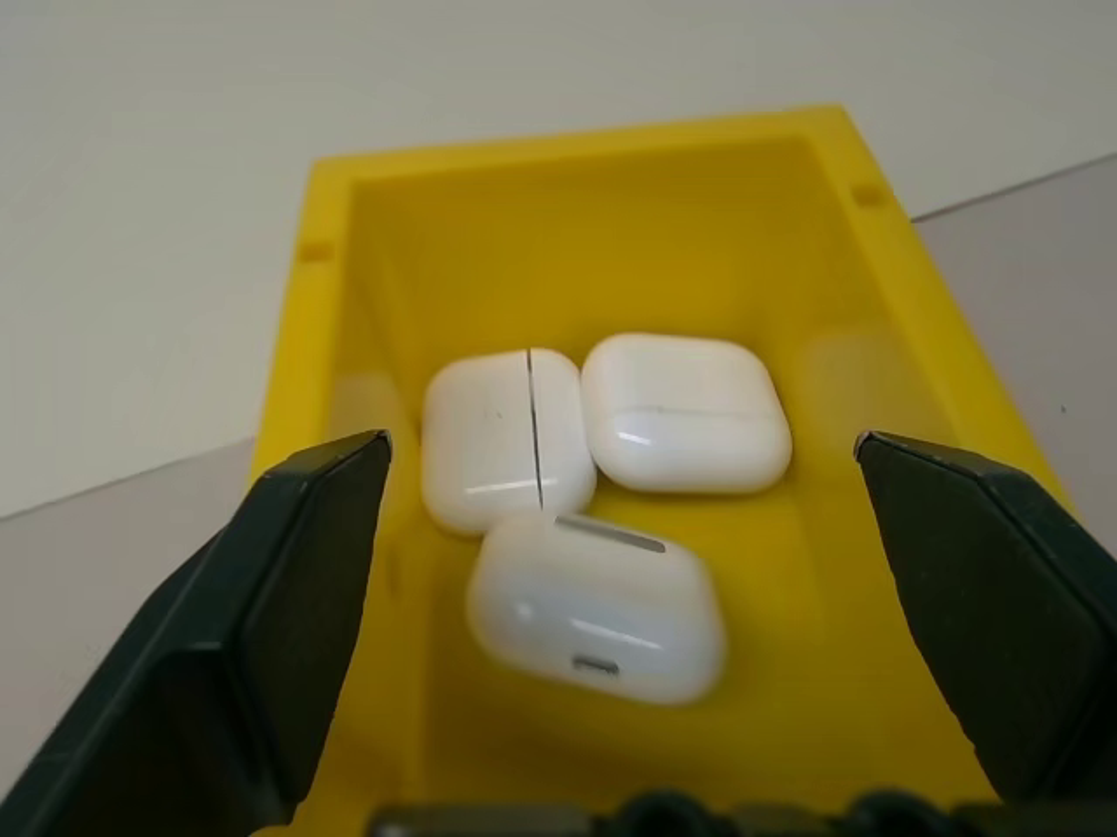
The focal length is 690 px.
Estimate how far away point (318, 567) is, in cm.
7.1
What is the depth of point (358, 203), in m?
0.14
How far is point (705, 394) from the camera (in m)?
0.16
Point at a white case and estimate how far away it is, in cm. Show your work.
Position in the image: (597, 607)
Edge pixels: (473, 572), (725, 640)
Size in pixels = sqrt((725 - 473)^2 + (640 - 572)^2) = 261 px
True size: about 5.3 cm
Depth = focal length * true size / size in pixels = 690 * 5.3 / 261 = 14.0 cm
